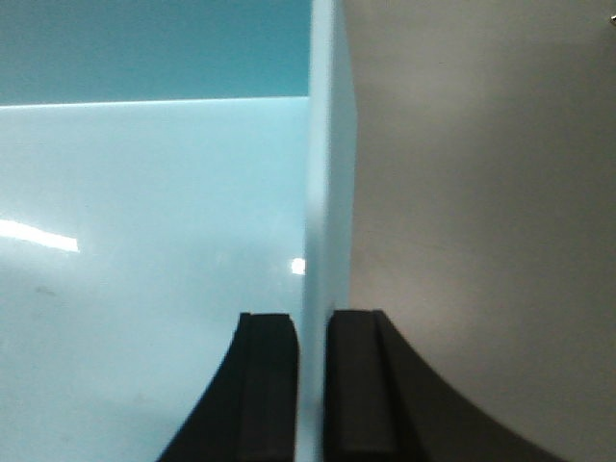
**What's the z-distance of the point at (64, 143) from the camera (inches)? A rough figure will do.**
~9 inches

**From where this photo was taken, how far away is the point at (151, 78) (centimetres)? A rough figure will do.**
~22 centimetres

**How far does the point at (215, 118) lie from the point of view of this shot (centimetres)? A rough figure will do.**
~23 centimetres

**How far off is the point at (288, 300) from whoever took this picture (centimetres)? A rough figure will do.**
~22 centimetres

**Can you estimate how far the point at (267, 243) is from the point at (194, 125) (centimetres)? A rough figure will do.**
~7 centimetres

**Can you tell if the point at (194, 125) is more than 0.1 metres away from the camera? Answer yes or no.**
yes

